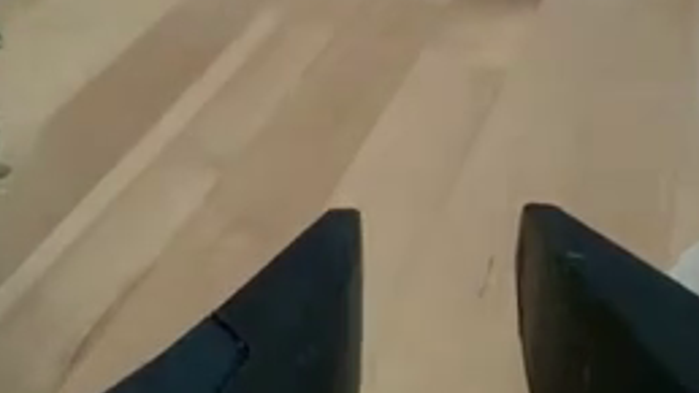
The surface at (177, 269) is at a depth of 35 cm.
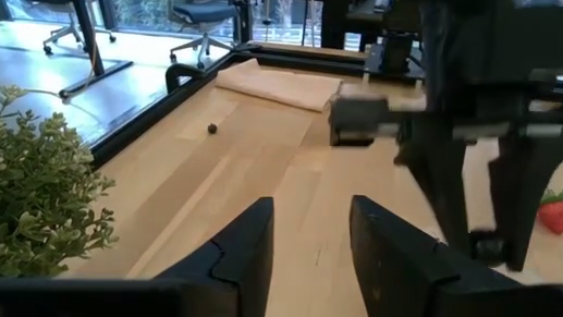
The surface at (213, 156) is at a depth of 51 cm.
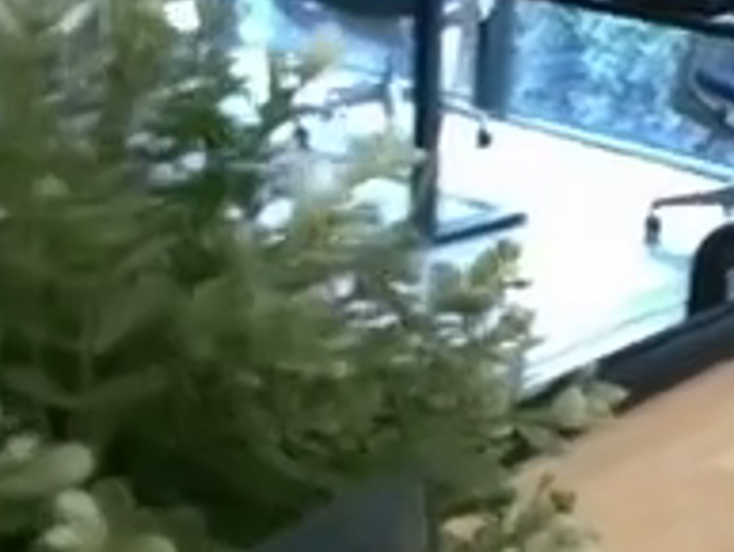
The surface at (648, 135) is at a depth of 416 cm.
